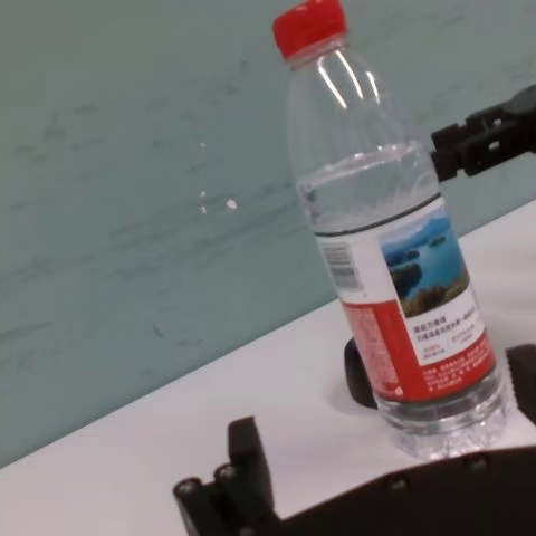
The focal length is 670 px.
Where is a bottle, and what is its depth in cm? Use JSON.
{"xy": [364, 172], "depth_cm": 29.8}
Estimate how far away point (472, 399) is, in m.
0.318
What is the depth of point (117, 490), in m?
0.432
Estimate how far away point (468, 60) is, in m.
0.678
